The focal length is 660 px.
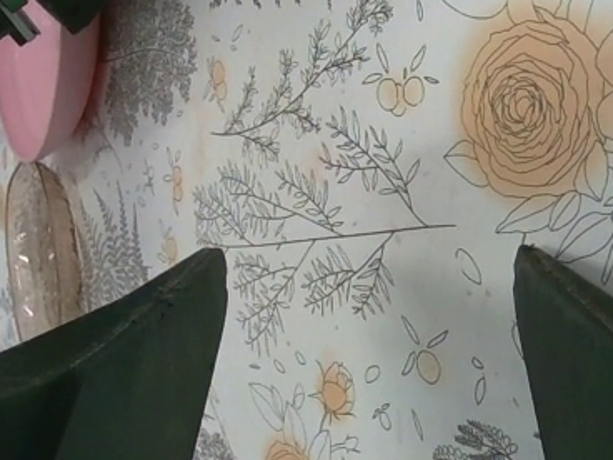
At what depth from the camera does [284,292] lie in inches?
9.47

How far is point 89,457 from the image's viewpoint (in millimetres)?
86

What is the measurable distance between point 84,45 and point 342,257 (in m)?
0.221

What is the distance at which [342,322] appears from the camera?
0.213 metres

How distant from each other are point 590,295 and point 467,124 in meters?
0.066

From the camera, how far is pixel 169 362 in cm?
11.4

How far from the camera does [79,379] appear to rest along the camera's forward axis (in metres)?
0.082

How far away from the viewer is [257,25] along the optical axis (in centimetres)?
23.9

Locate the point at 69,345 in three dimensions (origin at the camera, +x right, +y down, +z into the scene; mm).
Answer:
(-32, 16, 94)

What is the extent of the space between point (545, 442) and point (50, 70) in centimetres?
43.9

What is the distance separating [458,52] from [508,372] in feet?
0.263

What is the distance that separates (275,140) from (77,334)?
5.77 inches

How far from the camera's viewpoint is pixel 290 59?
0.730 ft

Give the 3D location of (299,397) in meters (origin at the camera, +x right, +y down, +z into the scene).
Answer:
(-0.002, 0.059, 0.239)

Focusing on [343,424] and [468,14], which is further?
[343,424]

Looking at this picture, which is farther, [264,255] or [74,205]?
[74,205]

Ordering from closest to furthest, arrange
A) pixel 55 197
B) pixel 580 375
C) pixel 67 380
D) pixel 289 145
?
pixel 67 380, pixel 580 375, pixel 289 145, pixel 55 197

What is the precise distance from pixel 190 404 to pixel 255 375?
0.139 metres

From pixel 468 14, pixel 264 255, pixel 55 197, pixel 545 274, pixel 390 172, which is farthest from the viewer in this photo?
pixel 55 197

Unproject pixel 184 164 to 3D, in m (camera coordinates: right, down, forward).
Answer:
(-0.055, -0.030, 0.302)

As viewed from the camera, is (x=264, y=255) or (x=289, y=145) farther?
(x=264, y=255)

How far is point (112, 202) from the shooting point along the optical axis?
0.385m

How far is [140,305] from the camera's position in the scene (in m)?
0.109
